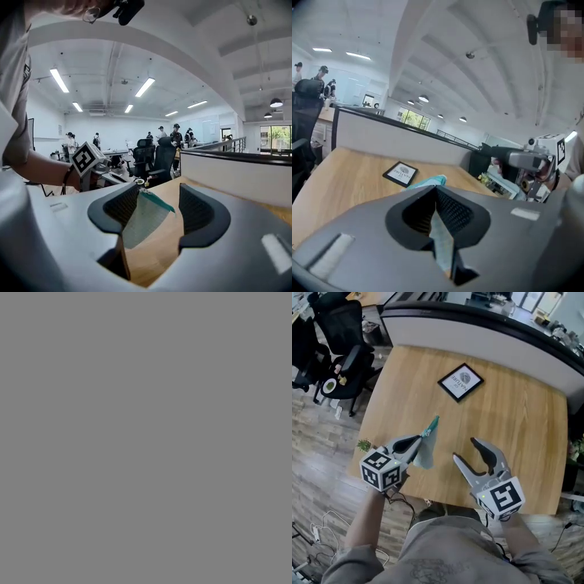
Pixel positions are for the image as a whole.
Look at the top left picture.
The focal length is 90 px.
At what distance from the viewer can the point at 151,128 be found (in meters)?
6.010

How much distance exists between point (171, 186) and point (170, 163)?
0.626 m

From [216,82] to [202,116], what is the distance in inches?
165.76

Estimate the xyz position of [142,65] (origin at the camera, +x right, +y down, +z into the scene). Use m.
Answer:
(-0.227, -2.750, 2.292)

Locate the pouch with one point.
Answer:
(142,220)

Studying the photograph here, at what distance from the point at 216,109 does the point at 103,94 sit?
613.4 centimetres

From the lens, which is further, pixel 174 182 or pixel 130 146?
pixel 130 146

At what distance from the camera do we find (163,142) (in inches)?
57.23

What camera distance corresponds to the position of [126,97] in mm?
4456

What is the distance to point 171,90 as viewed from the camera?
3853 mm

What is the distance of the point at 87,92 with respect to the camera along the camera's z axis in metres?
3.273

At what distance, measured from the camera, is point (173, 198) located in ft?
1.627

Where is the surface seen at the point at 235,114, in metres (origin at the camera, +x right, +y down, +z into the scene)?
(4.492, -1.582, 2.791)

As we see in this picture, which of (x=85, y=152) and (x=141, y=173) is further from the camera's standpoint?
(x=141, y=173)

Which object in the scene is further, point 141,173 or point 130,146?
point 130,146

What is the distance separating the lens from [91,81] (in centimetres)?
265.7

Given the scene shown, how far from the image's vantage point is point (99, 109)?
4.787 m

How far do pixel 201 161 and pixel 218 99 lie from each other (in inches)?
215.51
